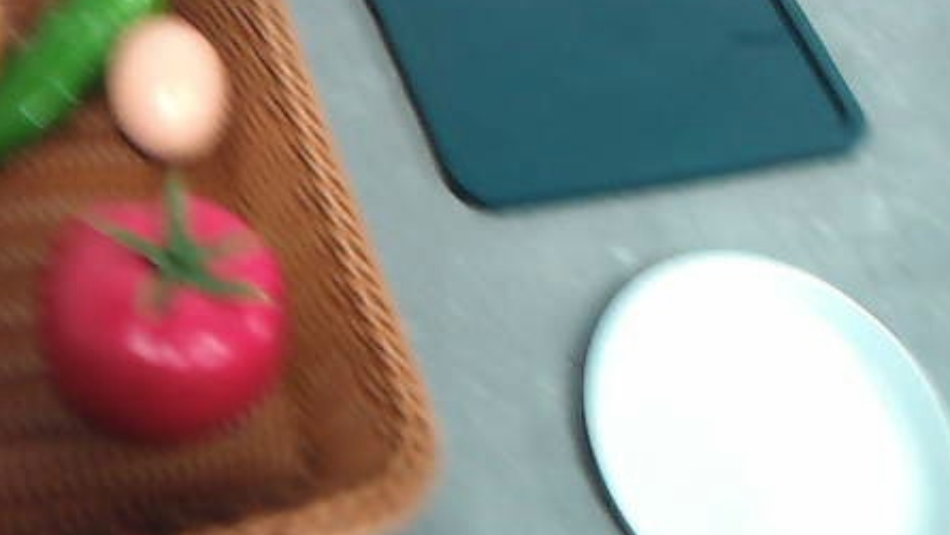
Farther one, the pale round plate located at (772, 444) or the green pepper located at (28, 75)?
Answer: The pale round plate
How far is the brown wicker basket located at (356, 299) from me, looking through this camera? Roughly is fine.
Answer: Approx. 35 cm
Tell me how wide the pinkish egg located at (171, 86) is. Roughly is fine.
Answer: Approx. 5 cm
what is distance between the dark flat tray located at (605, 65) and the green pepper located at (28, 75)
Roughly is fine.
Answer: Approx. 29 cm
